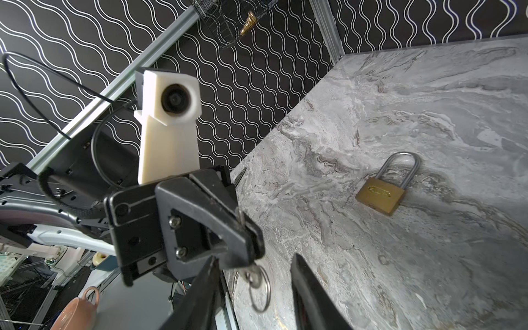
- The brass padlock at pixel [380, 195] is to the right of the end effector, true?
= yep
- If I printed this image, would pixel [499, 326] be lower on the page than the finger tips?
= yep
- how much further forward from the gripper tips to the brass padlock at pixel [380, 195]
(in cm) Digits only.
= 18.0
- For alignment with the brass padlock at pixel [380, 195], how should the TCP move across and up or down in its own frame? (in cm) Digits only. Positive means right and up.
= (20.8, -9.5)
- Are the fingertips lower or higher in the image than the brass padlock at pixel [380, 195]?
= lower
